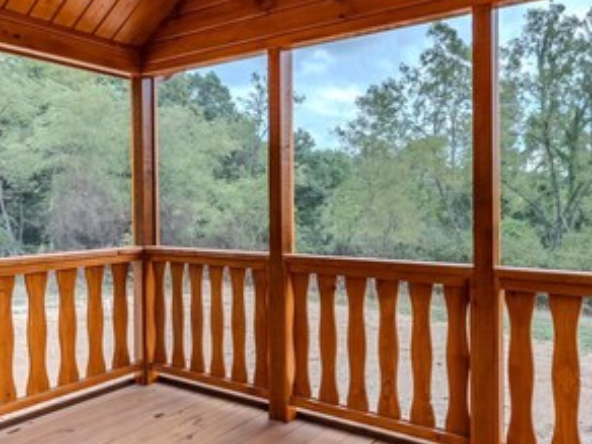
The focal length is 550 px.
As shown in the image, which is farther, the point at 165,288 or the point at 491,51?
the point at 165,288

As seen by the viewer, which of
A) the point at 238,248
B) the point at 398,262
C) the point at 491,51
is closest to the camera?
the point at 491,51

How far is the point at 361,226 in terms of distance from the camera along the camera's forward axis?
115 inches

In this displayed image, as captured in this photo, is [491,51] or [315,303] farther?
[315,303]

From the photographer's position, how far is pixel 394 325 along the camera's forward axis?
113 inches

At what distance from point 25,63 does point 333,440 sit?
277cm

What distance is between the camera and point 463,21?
2501 millimetres

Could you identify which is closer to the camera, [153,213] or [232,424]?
[232,424]

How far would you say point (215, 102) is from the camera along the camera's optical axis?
3529mm

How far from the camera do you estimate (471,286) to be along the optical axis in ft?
8.23

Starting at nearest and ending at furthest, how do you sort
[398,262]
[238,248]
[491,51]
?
[491,51] → [398,262] → [238,248]

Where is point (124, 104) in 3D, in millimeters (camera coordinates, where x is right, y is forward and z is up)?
(-1155, 3804, 809)

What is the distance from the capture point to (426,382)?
2.75m

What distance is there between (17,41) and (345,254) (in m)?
2.19

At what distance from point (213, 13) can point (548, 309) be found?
2523mm

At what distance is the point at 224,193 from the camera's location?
11.5ft

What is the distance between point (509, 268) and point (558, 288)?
0.22m

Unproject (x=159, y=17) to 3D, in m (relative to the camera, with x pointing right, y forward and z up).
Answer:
(-0.87, 3.56, 1.33)

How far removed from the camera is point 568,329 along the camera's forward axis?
2329mm

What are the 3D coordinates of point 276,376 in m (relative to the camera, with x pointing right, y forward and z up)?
(-0.10, 3.20, -0.89)

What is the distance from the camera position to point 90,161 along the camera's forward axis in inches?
141

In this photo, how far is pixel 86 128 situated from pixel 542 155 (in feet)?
9.02

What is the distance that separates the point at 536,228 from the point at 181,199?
7.68 feet
